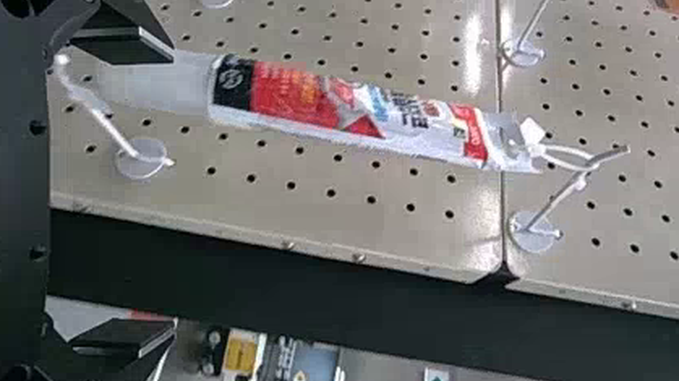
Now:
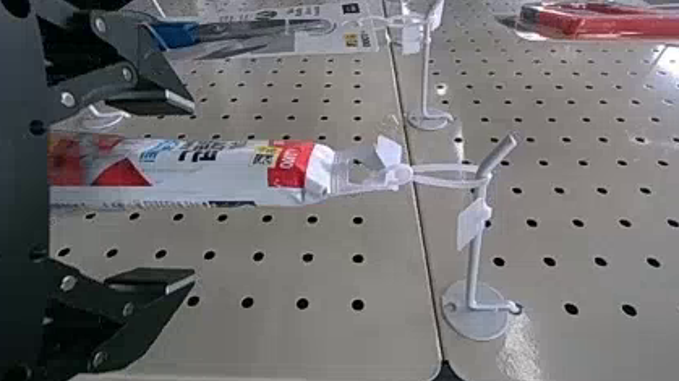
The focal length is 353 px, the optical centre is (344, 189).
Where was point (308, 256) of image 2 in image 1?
[414, 171]
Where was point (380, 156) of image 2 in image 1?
[522, 134]
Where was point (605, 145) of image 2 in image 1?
[670, 108]
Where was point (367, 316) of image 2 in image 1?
[455, 225]
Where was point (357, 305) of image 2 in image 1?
[449, 214]
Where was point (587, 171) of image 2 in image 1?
[645, 132]
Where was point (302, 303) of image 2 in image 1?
[410, 208]
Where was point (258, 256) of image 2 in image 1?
[375, 164]
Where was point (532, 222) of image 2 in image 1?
hidden
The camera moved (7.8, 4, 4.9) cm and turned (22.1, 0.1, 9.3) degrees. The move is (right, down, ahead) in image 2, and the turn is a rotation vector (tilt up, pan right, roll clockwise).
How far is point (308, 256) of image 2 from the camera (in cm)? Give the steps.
In image 1: (414, 171)
Lens distortion: small
Without the rotation = (414, 171) rotated by (-22.1, -0.1, -9.3) degrees = (424, 299)
Parallax in x = 424 − 308 = 116 px
Pixels from centre = 424 − 344 = 80 px
Depth = (focal length × move right − pixels from centre × move ahead) / parallax = (353 × 7.8 − 80 × 4.9) / 116 = (2753.4 − 392) / 116 = 2361.4 / 116 = 20.4 cm
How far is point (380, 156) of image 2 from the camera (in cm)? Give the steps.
In image 1: (522, 134)
Lens distortion: small
Without the rotation = (522, 134) rotated by (-22.1, -0.1, -9.3) degrees = (521, 243)
Parallax in x = 521 − 380 = 141 px
Pixels from centre = 521 − 344 = 177 px
Depth = (focal length × move right − pixels from centre × move ahead) / parallax = (353 × 7.8 − 177 × 4.9) / 141 = (2753.4 − 867.3) / 141 = 1886.1 / 141 = 13.4 cm
